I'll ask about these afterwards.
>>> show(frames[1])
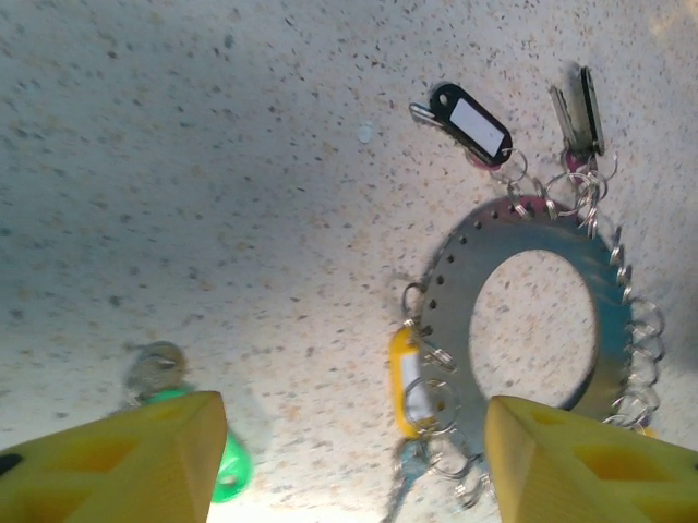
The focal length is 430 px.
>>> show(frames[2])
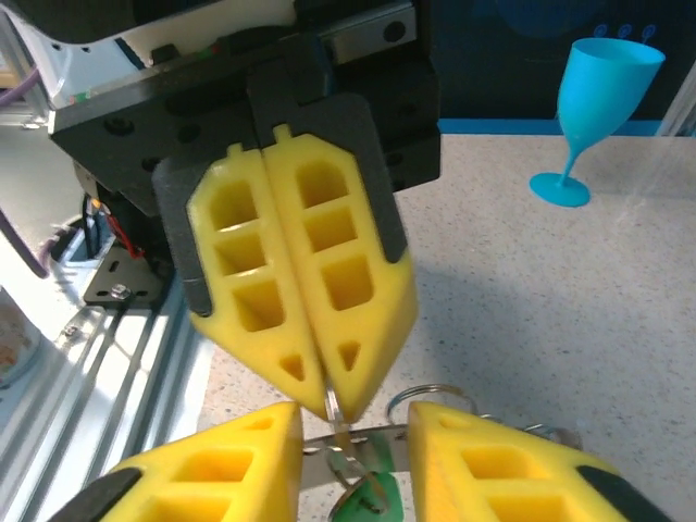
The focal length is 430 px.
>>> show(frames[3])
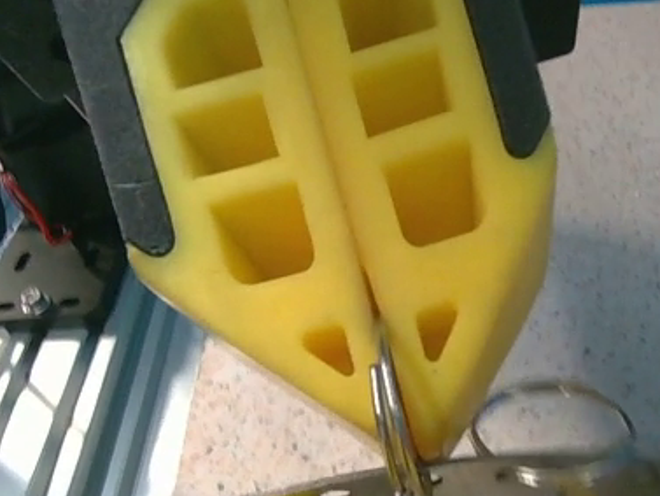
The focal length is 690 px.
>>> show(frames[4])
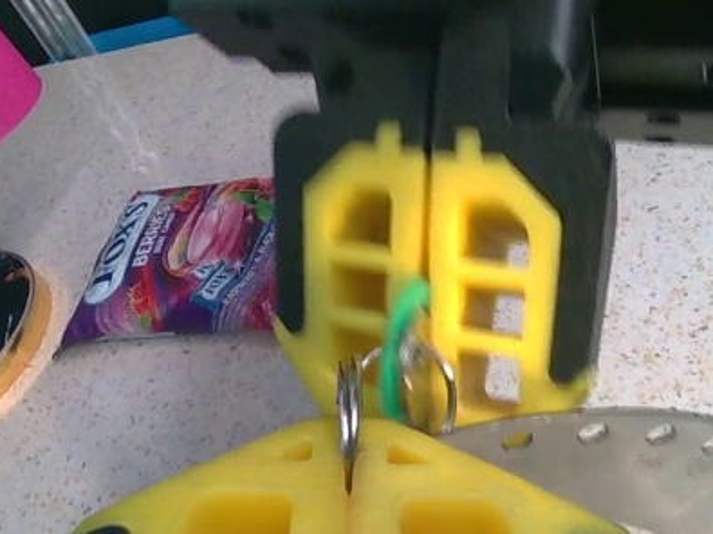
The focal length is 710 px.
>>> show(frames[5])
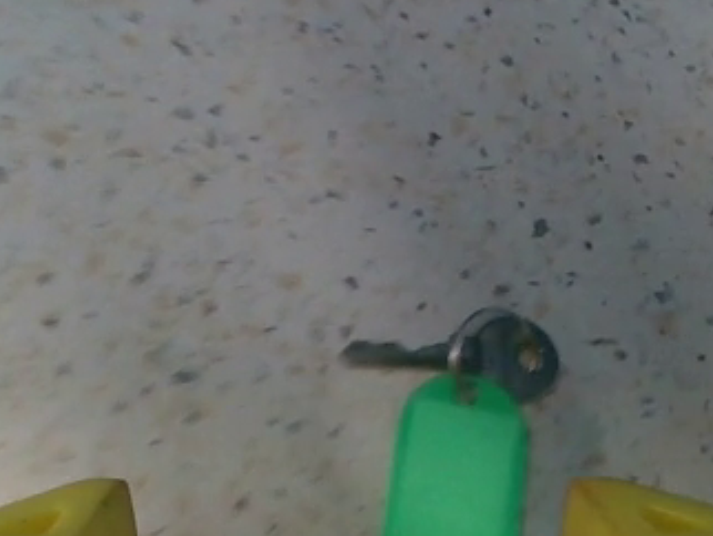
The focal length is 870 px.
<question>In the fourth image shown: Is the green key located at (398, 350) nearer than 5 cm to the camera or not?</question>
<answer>no</answer>
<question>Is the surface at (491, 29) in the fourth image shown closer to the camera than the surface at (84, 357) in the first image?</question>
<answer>yes</answer>
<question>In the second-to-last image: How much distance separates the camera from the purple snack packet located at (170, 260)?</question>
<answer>approx. 42.8 cm</answer>
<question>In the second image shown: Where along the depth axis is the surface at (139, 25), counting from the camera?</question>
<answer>approx. 8.7 cm</answer>
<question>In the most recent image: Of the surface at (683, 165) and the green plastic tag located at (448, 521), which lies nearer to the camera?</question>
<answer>the green plastic tag located at (448, 521)</answer>
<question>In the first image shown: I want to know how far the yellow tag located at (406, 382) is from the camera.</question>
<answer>approx. 18.4 cm</answer>
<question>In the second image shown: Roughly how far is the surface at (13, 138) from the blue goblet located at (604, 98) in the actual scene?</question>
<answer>approx. 75.5 cm</answer>
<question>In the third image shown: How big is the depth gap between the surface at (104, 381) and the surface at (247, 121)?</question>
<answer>approx. 26.7 cm</answer>
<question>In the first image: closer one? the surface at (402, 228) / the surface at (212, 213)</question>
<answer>the surface at (212, 213)</answer>
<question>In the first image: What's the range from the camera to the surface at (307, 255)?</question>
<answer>approx. 17.1 cm</answer>
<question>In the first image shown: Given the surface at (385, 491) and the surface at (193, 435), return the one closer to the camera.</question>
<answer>the surface at (193, 435)</answer>
